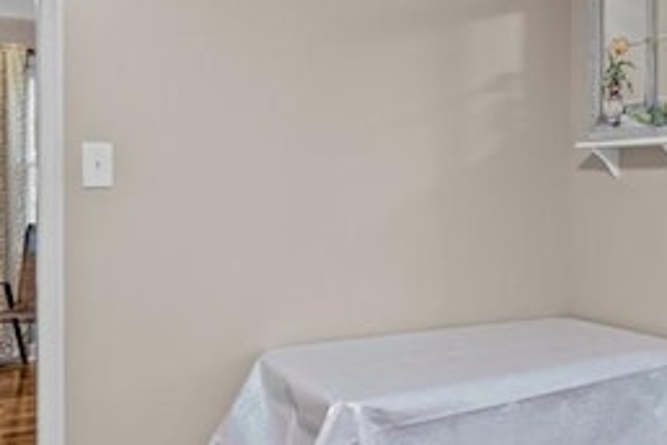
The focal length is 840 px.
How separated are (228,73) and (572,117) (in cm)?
133

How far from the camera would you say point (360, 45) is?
2.71m

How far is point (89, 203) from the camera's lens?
7.72 feet

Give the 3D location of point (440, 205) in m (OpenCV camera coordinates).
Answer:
(0.37, -0.06, 2.87)

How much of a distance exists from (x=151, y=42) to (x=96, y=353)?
0.88 metres

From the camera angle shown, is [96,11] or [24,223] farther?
[24,223]

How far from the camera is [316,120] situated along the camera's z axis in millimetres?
2646

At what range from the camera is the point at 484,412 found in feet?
7.14

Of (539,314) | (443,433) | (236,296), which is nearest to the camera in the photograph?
(443,433)

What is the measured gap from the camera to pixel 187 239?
248cm

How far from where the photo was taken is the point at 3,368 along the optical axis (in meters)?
5.78

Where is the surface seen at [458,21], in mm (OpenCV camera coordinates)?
(440, -700, 2870)

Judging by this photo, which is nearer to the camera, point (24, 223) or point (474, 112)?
point (474, 112)

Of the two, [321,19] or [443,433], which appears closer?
[443,433]

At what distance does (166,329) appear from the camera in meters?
2.46

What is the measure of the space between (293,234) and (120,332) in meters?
0.59

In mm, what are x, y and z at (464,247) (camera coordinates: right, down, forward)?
(462, 84, 2920)

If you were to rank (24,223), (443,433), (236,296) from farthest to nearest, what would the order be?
1. (24,223)
2. (236,296)
3. (443,433)

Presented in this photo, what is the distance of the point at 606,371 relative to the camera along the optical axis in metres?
2.36

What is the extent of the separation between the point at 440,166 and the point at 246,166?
0.71 meters

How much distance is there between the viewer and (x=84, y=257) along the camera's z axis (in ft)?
7.74

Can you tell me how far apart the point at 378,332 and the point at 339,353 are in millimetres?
269

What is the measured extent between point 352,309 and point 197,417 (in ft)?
1.92
